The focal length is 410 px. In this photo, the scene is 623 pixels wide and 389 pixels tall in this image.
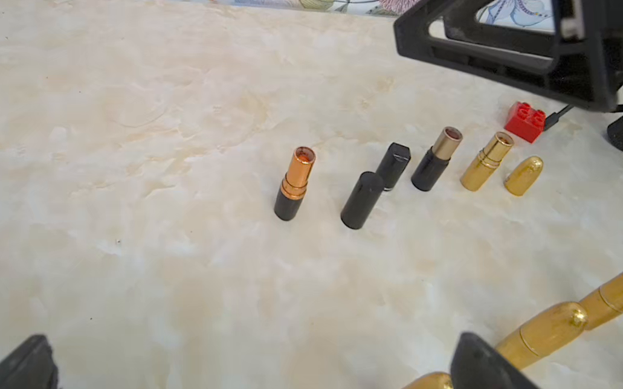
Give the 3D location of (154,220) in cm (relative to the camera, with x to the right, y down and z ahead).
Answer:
(-12.1, 1.7, 30.2)

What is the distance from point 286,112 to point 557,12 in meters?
0.290

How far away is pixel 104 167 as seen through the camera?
1.030 feet

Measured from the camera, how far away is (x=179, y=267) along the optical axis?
11.32 inches

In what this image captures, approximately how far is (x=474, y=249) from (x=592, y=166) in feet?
0.724

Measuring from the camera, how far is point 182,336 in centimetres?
26.4

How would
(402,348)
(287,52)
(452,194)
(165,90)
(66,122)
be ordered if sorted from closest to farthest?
(402,348) → (66,122) → (165,90) → (452,194) → (287,52)

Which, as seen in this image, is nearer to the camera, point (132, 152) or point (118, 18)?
point (132, 152)

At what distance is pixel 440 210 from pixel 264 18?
31.1 cm

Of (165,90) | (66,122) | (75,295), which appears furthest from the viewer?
(165,90)

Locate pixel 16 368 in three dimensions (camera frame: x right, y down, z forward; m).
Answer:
(-0.059, 0.032, 0.080)

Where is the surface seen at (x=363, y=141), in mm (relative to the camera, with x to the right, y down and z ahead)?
(49, -53, 420)

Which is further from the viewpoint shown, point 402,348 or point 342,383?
point 402,348

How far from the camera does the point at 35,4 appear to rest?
40.5 centimetres

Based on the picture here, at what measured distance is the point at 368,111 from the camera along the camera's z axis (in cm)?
45.1

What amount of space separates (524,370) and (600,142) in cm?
33.2

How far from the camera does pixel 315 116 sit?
421 mm

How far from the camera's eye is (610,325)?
370 millimetres

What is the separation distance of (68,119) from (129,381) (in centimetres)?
21.4

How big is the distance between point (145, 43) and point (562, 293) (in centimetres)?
44.8

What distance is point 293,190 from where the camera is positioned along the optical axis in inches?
12.16

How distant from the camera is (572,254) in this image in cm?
40.6

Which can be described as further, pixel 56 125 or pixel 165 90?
pixel 165 90
